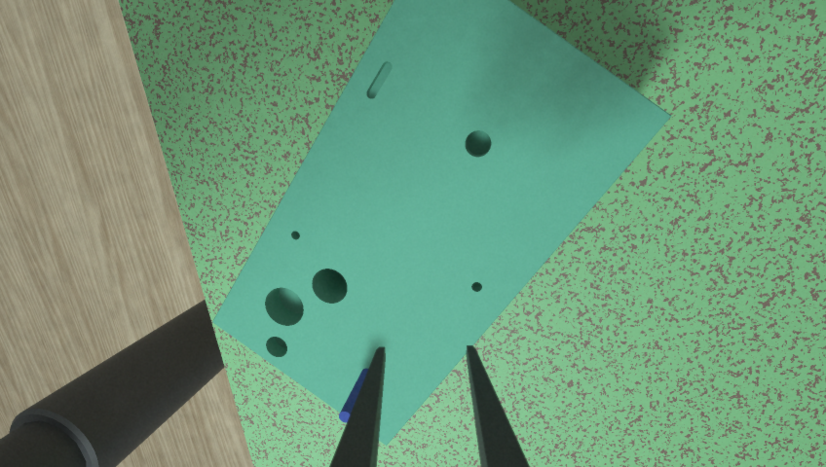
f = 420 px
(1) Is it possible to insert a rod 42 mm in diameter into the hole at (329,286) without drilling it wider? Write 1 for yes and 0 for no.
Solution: 0
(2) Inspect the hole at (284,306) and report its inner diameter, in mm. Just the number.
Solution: 22
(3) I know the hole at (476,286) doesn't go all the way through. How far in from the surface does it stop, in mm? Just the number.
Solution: 6
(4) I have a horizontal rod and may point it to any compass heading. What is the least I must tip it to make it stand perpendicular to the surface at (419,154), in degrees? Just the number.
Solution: 90
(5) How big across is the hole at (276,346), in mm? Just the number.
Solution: 13
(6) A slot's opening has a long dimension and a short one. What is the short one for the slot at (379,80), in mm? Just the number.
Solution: 5
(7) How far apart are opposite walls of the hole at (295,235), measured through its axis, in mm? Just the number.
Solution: 5
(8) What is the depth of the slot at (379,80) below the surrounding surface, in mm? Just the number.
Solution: 4
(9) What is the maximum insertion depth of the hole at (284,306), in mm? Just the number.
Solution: 15
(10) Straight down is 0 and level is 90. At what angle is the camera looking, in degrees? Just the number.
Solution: 18
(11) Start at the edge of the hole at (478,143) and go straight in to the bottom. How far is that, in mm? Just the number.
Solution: 13
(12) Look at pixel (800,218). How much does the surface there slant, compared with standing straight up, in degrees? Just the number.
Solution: 90
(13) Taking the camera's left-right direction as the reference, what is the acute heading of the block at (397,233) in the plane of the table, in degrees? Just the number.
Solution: 56
